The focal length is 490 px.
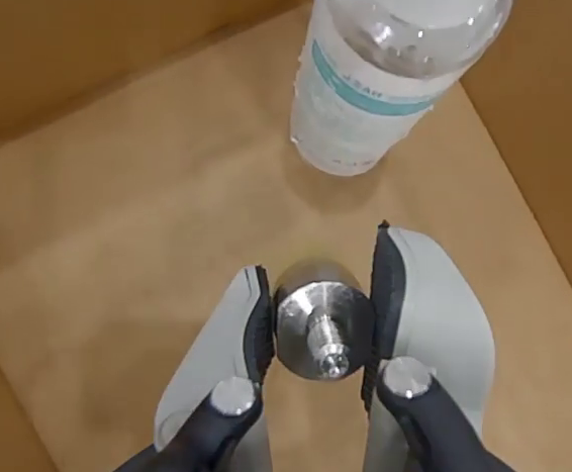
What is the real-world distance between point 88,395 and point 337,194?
0.377 feet

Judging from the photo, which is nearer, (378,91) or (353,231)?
(378,91)

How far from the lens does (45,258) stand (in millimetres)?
179

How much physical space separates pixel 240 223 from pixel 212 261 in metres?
0.017

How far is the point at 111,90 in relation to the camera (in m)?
0.187

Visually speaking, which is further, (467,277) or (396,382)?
(467,277)

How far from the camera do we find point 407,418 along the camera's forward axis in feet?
0.265

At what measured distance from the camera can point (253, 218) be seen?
0.605 feet

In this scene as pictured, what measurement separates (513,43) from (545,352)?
0.118 m

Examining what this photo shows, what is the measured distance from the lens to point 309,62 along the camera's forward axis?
124 mm

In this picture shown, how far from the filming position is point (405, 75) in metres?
0.102

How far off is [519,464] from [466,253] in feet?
0.287

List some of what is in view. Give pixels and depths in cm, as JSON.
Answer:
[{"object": "bottle", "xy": [405, 6], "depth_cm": 8.7}]

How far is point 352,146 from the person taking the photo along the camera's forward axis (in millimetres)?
147

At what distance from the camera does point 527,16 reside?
15.2 cm

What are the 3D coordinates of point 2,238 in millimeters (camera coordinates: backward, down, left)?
(-179, 1, 100)

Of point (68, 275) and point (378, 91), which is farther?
point (68, 275)

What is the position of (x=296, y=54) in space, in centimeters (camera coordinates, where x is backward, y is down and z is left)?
(-19.4, -7.0, -0.3)
